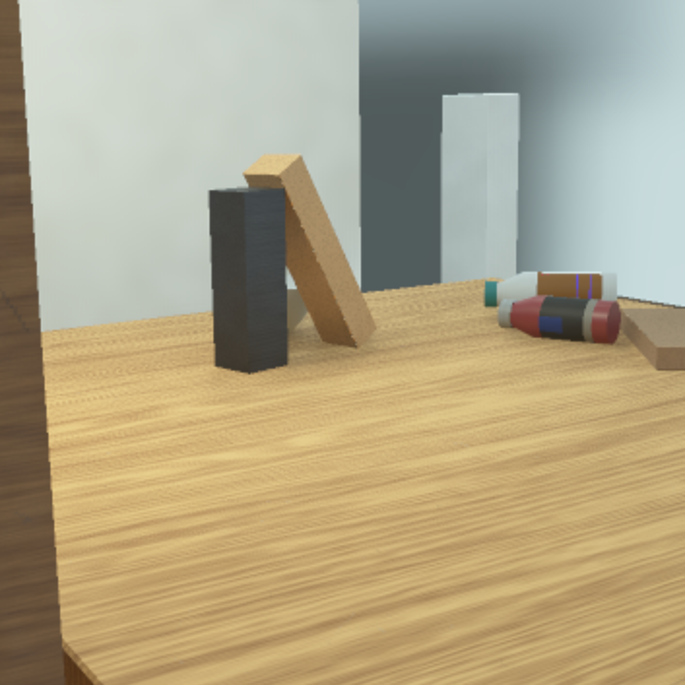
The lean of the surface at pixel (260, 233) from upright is 0°.
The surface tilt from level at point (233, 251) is 90°.
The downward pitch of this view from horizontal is 12°.
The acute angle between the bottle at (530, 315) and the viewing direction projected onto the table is 59°.
